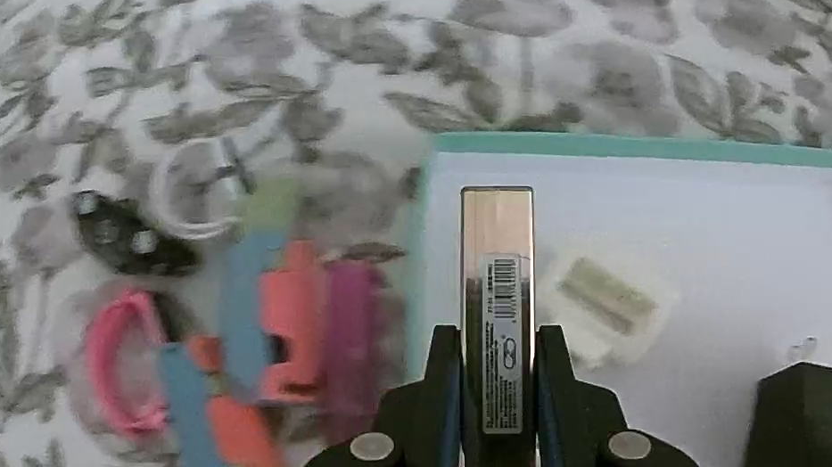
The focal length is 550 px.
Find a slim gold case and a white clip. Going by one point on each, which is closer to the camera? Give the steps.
Slim gold case: at (497, 294), depth: about 10.9 cm
White clip: at (605, 303), depth: about 20.6 cm
Depths: 10.9 < 20.6
Closer: slim gold case
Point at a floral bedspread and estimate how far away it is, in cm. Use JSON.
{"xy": [404, 9], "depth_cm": 30.3}
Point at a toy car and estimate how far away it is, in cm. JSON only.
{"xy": [132, 236], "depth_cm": 20.1}
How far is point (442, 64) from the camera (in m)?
0.282
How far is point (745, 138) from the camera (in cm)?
27.9
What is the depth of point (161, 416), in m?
0.185
